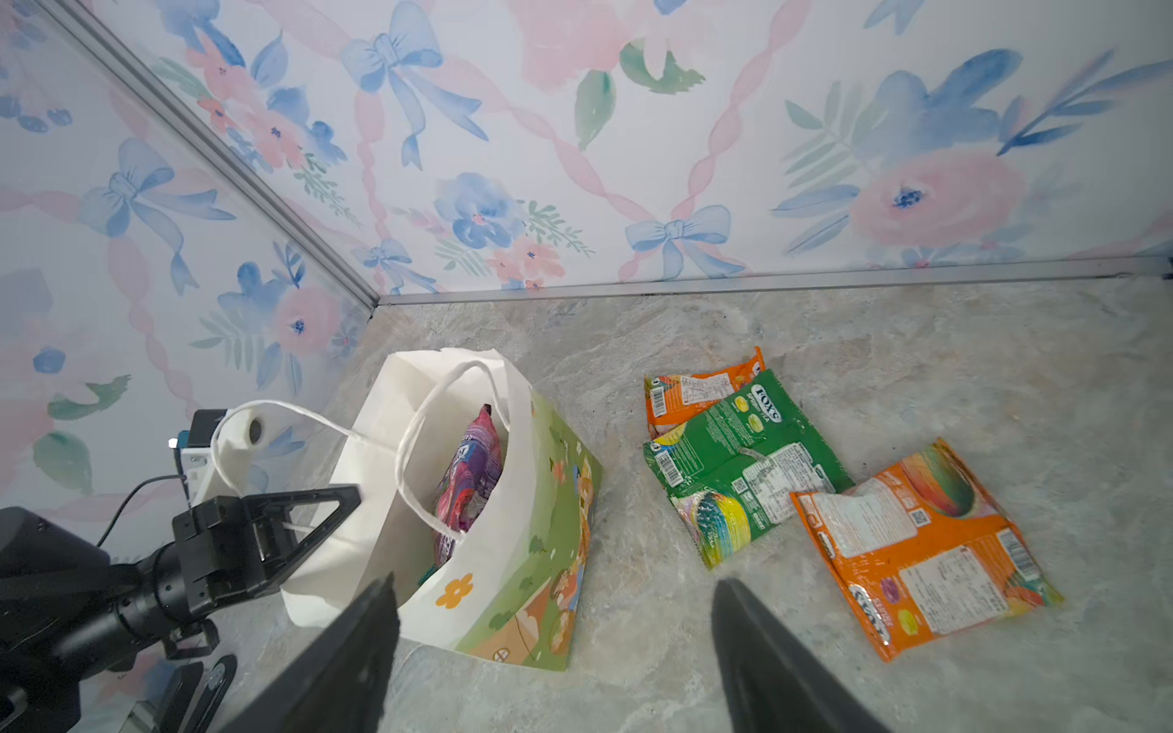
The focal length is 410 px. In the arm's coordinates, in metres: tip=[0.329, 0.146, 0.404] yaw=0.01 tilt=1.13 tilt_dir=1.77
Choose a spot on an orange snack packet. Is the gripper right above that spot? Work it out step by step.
Orange snack packet: at (918, 543)
Spot straight below the gripper: (699, 661)
Gap right in the image ≈ 0.198 m
Gap up in the image ≈ 0.073 m
Image right, in the arm's axes = (cos(yaw), sin(yaw)) = (cos(0.01), sin(0.01)) = (1.000, 0.010)
Image up, in the arm's axes = (-sin(yaw), cos(yaw)) = (-0.010, 1.000)
Move = gap right * image right + gap up * image up = 0.198 * (1.000, 0.010) + 0.073 * (-0.010, 1.000) = (0.197, 0.075) m
Target = tip + move = (0.329, 0.146) + (0.197, 0.075) = (0.526, 0.221) m
Distance to move = sqrt(0.197^2 + 0.075^2) = 0.211 m
Lined up (within 0.02 m)? 0.211 >= 0.02, so no
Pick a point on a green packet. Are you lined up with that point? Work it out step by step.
Green packet: at (747, 454)
Spot straight below the gripper: (699, 661)
Gap right in the image ≈ 0.086 m
Gap up in the image ≈ 0.164 m
Image right, in the arm's axes = (cos(yaw), sin(yaw)) = (cos(0.01), sin(0.01)) = (1.000, 0.010)
Image up, in the arm's axes = (-sin(yaw), cos(yaw)) = (-0.010, 1.000)
Move = gap right * image right + gap up * image up = 0.086 * (1.000, 0.010) + 0.164 * (-0.010, 1.000) = (0.084, 0.165) m
Target = tip + move = (0.329, 0.146) + (0.084, 0.165) = (0.413, 0.311) m
Distance to move = sqrt(0.084^2 + 0.165^2) = 0.185 m
Lined up (within 0.02 m)? 0.185 >= 0.02, so no
